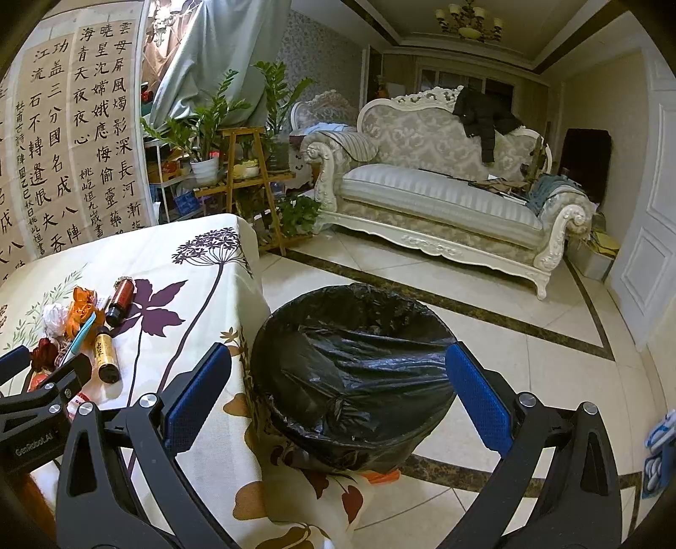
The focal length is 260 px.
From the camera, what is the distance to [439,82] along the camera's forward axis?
4070 millimetres

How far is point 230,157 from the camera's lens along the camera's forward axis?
42.76 inches

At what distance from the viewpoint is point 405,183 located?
139.5 cm

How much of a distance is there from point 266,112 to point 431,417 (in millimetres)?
1855

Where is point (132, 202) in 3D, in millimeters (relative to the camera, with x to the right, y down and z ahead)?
(-905, -305, 849)

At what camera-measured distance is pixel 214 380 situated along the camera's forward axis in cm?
9.0

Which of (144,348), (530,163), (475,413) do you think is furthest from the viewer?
(530,163)

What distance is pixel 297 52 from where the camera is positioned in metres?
2.258

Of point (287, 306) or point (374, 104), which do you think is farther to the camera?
point (374, 104)

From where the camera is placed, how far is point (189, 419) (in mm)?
66

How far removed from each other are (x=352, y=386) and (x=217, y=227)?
345 millimetres

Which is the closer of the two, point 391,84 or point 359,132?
point 359,132

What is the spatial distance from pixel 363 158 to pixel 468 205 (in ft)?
2.658

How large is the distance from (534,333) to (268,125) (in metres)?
1.778

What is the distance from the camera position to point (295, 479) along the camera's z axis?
23.5cm

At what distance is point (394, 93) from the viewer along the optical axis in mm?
4246

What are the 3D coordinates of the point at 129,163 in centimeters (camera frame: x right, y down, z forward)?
(-88.9, -46.4, 76.7)

